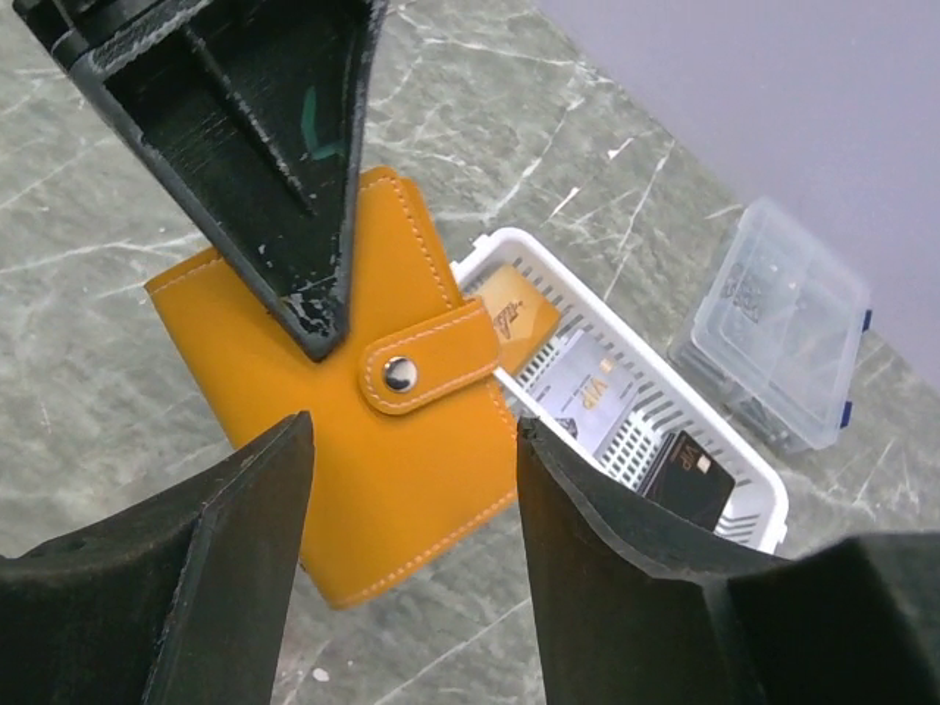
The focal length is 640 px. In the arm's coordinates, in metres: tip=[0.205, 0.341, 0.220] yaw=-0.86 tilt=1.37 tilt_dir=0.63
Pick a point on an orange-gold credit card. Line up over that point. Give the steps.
Orange-gold credit card: pixel (525, 315)
Going straight down, the gripper lands at: (367, 472)
Offset right in the image ≈ 0.149 m
Offset up in the image ≈ 0.173 m
Image right, in the arm's axes = (cos(yaw), sin(yaw)) = (cos(-0.86), sin(-0.86)) = (0.652, -0.758)
Image up, in the arm's axes = (-sin(yaw), cos(yaw)) = (0.758, 0.652)
Move = offset right * image right + offset up * image up = 0.149 * (0.652, -0.758) + 0.173 * (0.758, 0.652) = (0.228, 0.000) m
Target = tip + move = (0.205, 0.341) + (0.228, 0.000) = (0.433, 0.341) m
Length of the move = sqrt(0.228^2 + 0.000^2) = 0.228 m
Lined up before the move (within 0.02 m)? 0.228 >= 0.02, so no
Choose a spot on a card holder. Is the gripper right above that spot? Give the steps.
Card holder: pixel (403, 400)
Going straight down, the gripper lands at: (367, 472)
Offset right in the image ≈ 0.005 m
Offset up in the image ≈ 0.017 m
Image right, in the arm's axes = (cos(yaw), sin(yaw)) = (cos(-0.86), sin(-0.86)) = (0.652, -0.758)
Image up, in the arm's axes = (-sin(yaw), cos(yaw)) = (0.758, 0.652)
Move = offset right * image right + offset up * image up = 0.005 * (0.652, -0.758) + 0.017 * (0.758, 0.652) = (0.016, 0.007) m
Target = tip + move = (0.205, 0.341) + (0.016, 0.007) = (0.221, 0.348) m
Length of the move = sqrt(0.016^2 + 0.007^2) = 0.017 m
Lined up (within 0.02 m)? 0.017 < 0.02, so yes
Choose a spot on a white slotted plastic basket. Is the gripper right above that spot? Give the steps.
White slotted plastic basket: pixel (667, 410)
Going straight down, the gripper lands at: (367, 472)
Offset right in the image ≈ 0.257 m
Offset up in the image ≈ 0.118 m
Image right, in the arm's axes = (cos(yaw), sin(yaw)) = (cos(-0.86), sin(-0.86)) = (0.652, -0.758)
Image up, in the arm's axes = (-sin(yaw), cos(yaw)) = (0.758, 0.652)
Move = offset right * image right + offset up * image up = 0.257 * (0.652, -0.758) + 0.118 * (0.758, 0.652) = (0.257, -0.118) m
Target = tip + move = (0.205, 0.341) + (0.257, -0.118) = (0.462, 0.223) m
Length of the move = sqrt(0.257^2 + (-0.118)^2) = 0.283 m
Lined up (within 0.02 m)? 0.283 >= 0.02, so no
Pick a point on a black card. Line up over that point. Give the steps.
Black card: pixel (689, 483)
Going straight down, the gripper lands at: (367, 472)
Offset right in the image ≈ 0.271 m
Offset up in the image ≈ 0.068 m
Image right, in the arm's axes = (cos(yaw), sin(yaw)) = (cos(-0.86), sin(-0.86)) = (0.652, -0.758)
Image up, in the arm's axes = (-sin(yaw), cos(yaw)) = (0.758, 0.652)
Move = offset right * image right + offset up * image up = 0.271 * (0.652, -0.758) + 0.068 * (0.758, 0.652) = (0.228, -0.161) m
Target = tip + move = (0.205, 0.341) + (0.228, -0.161) = (0.433, 0.180) m
Length of the move = sqrt(0.228^2 + (-0.161)^2) = 0.279 m
Lined up before the move (within 0.02 m)? 0.279 >= 0.02, so no
